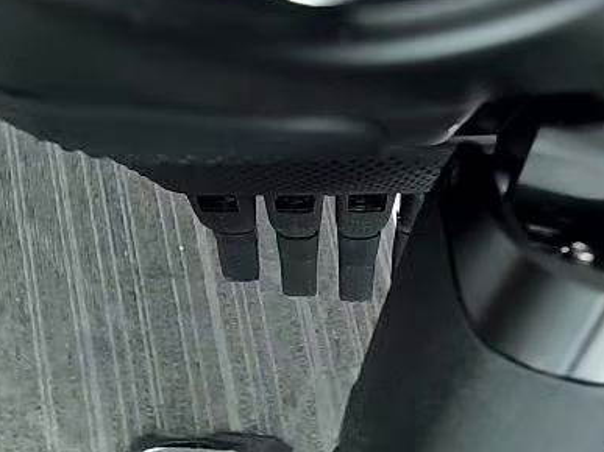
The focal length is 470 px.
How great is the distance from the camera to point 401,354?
0.219ft

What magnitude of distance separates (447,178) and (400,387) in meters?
0.031

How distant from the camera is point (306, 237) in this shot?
149mm

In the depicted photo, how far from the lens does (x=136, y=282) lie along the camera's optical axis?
23.48 inches

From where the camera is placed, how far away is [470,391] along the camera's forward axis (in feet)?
0.191

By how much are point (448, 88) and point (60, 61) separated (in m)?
0.042

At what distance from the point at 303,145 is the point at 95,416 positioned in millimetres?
589

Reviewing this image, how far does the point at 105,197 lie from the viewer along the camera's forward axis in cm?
61.8

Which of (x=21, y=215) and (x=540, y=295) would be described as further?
(x=21, y=215)

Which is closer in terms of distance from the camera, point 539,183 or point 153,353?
point 539,183

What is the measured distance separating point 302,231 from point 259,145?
80 mm

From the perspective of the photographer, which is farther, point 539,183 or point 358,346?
point 358,346

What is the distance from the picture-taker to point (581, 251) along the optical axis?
0.186 feet

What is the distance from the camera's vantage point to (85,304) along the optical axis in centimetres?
58.0

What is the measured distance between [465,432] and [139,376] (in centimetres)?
57.2

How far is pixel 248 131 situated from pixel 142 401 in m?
0.576

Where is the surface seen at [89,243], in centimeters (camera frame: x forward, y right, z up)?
(59.9, -25.8, -2.4)

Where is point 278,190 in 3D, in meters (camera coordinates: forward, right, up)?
(0.097, -0.005, 0.007)

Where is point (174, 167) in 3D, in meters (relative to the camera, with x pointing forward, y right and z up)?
(0.088, -0.023, 0.010)

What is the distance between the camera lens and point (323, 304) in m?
0.629

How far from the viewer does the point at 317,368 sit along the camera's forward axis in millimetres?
605
